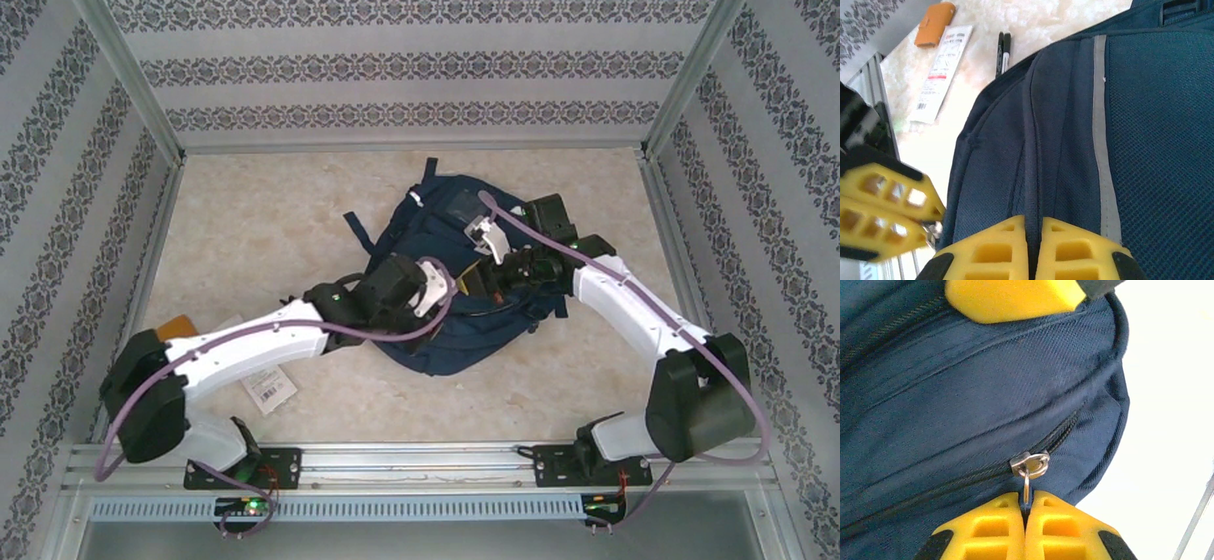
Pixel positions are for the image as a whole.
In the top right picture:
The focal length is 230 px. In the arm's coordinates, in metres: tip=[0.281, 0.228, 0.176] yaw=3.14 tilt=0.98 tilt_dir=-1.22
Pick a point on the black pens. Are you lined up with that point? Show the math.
Black pens: pixel (1005, 49)
Going straight down, the gripper lands at: (1104, 241)
Gap right in the picture ≈ -0.112 m
Gap up in the picture ≈ 0.294 m
Picture right, in the arm's axes = (cos(yaw), sin(yaw)) = (cos(3.14), sin(3.14)) = (-1.000, 0.002)
Picture up, in the arm's axes = (-sin(yaw), cos(yaw)) = (-0.002, -1.000)
Move = gap right * picture right + gap up * picture up = -0.112 * (-1.000, 0.002) + 0.294 * (-0.002, -1.000) = (0.111, -0.294) m
New position = tip + move = (0.281, 0.228) + (0.111, -0.294) = (0.392, -0.066) m
Distance to move = sqrt(0.111^2 + (-0.294)^2) = 0.314 m
Lined up (within 0.02 m)? 0.314 >= 0.02, so no
